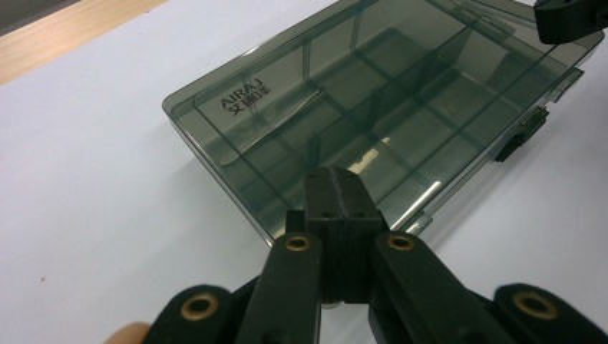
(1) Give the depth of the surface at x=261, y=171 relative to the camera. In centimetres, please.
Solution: 20.0 cm
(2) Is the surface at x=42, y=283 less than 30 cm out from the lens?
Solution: Yes
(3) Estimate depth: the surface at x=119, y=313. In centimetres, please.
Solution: 16.4 cm
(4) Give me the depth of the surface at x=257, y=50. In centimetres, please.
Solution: 19.3 cm
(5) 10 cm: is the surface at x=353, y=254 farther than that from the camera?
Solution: No
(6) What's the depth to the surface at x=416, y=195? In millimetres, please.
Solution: 191 mm
